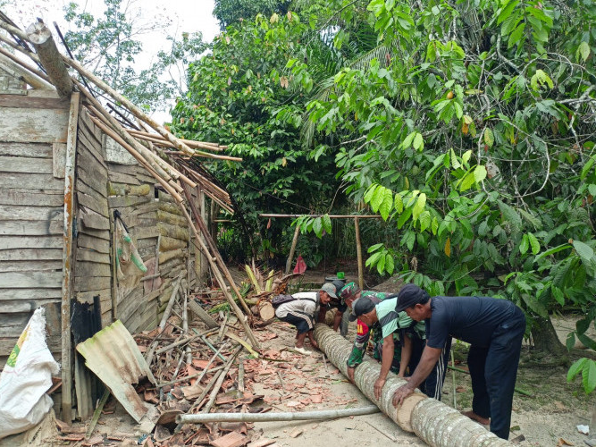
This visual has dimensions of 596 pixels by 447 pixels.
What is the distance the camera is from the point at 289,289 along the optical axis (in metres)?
9.86

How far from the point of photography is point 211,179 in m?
10.1

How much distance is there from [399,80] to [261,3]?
12.1 metres

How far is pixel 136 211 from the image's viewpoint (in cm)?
611

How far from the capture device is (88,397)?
417 centimetres

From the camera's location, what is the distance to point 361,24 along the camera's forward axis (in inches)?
345

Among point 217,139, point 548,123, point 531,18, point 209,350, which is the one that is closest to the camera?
point 531,18

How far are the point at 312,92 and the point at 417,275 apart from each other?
21.1 feet

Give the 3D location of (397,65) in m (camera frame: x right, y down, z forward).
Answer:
(1.07, -1.70, 4.70)

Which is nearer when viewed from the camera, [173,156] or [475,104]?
[475,104]

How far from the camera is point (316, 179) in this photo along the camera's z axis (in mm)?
11643

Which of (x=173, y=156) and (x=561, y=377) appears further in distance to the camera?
(x=173, y=156)

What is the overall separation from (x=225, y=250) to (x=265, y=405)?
374 inches

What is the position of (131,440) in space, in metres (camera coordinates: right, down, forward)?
(-1.48, 1.93, 3.92)

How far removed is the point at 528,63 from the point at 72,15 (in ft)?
60.9

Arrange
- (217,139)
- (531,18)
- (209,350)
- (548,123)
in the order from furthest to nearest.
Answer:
(217,139) > (209,350) > (548,123) > (531,18)

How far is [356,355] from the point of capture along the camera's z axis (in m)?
4.96

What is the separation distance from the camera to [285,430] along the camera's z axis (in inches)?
165

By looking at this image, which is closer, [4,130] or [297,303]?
[4,130]

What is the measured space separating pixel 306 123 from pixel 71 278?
21.1 ft

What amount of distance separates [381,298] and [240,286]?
18.8 ft

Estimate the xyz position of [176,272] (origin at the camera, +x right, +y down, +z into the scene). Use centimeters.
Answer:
(-226, 91, 819)

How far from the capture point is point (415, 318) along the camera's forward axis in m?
3.89
